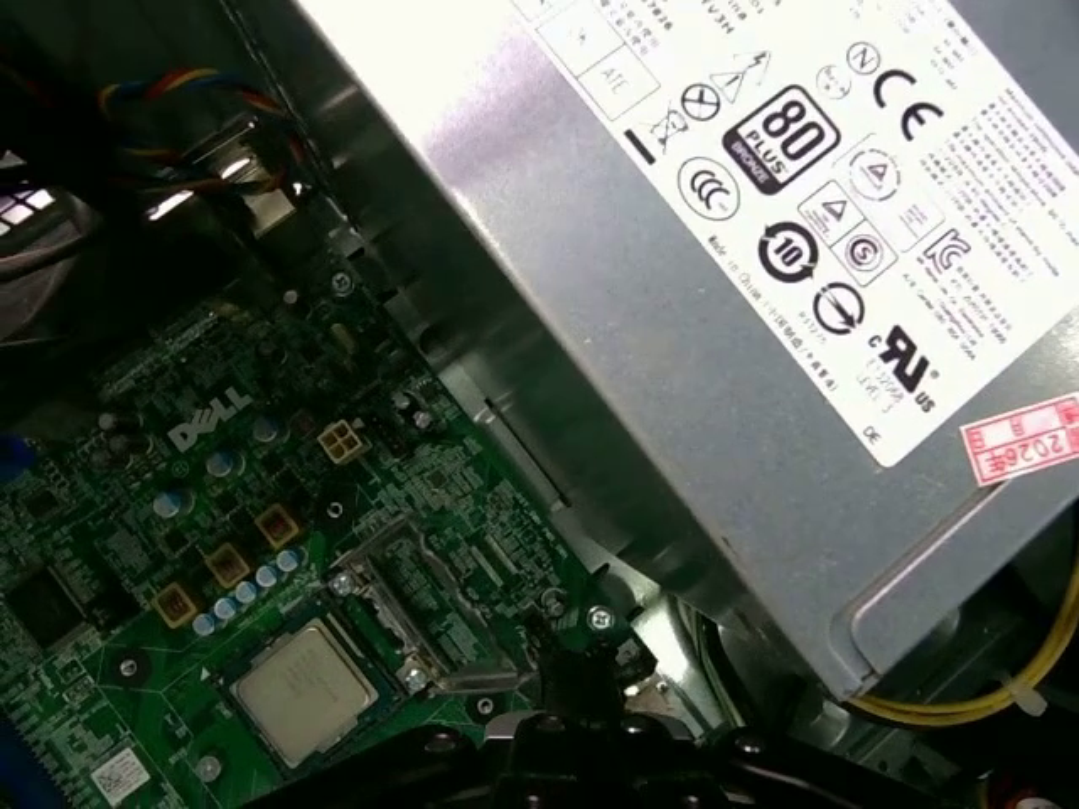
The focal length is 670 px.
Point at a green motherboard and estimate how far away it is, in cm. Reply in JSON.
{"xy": [282, 563], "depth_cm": 19.5}
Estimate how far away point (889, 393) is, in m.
0.073
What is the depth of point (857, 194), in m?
0.075
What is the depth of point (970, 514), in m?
0.072
